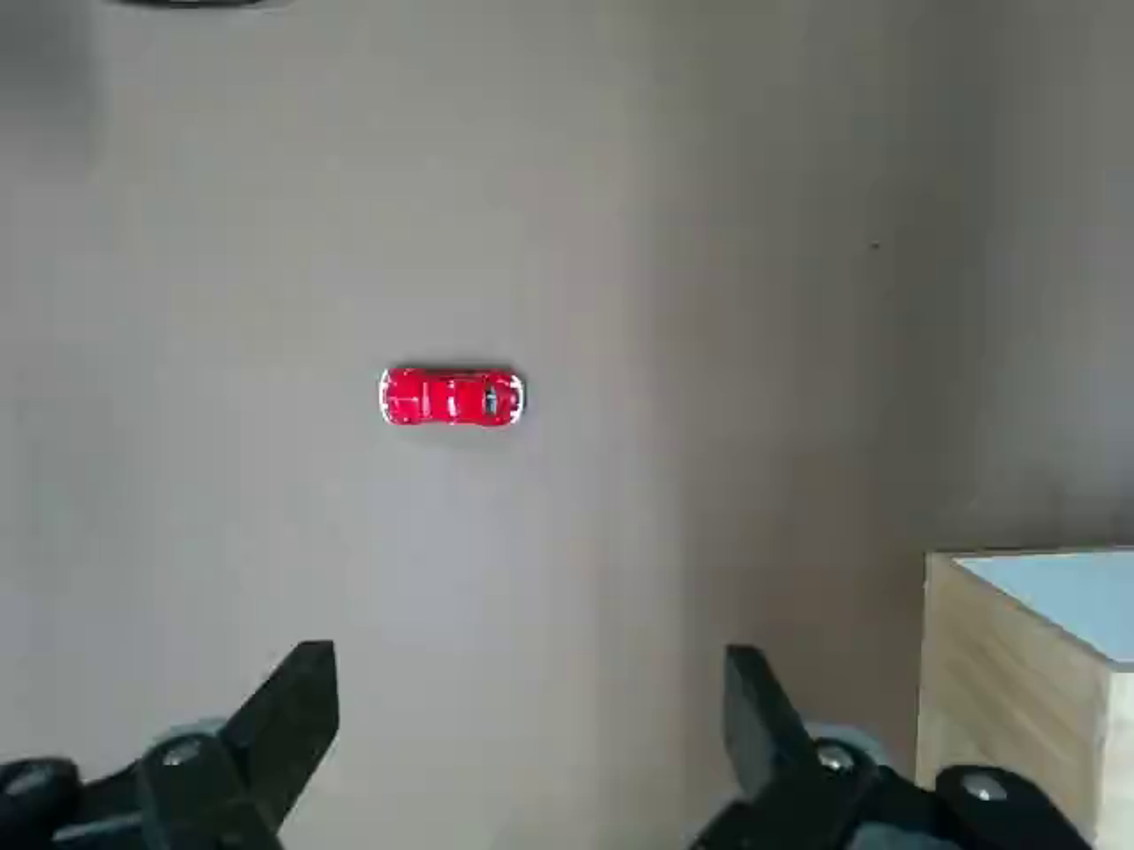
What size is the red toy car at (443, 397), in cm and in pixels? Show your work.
Real size ≈ 11.7 cm
Opposite edges: (379, 396), (523, 399)
Apparent size = √((523 - 379)² + (399 - 396)²) = 144 px
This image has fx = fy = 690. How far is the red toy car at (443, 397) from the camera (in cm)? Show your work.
Distance = focal length · real size / apparent size = 690 · 11.7 / 144 = 56.1 cm
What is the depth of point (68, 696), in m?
0.625
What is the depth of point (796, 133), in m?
0.540
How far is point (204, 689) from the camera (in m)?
0.622
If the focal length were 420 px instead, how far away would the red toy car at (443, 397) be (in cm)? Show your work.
Distance = focal length · real size / apparent size = 420 · 11.7 / 144 = 34.1 cm
